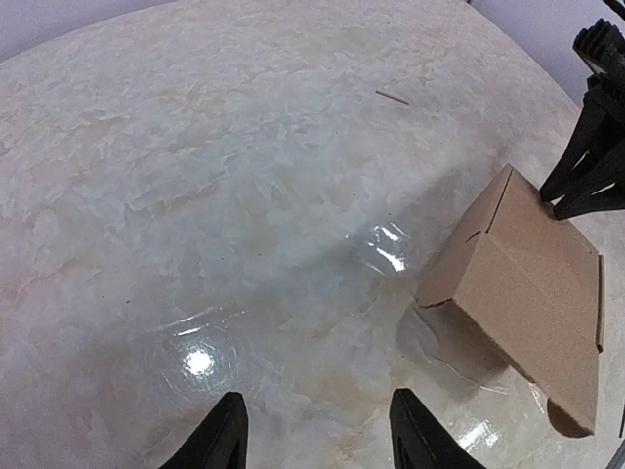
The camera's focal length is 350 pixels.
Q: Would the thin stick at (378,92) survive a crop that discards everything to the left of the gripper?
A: Yes.
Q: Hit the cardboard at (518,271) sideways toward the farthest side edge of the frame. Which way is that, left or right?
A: Left.
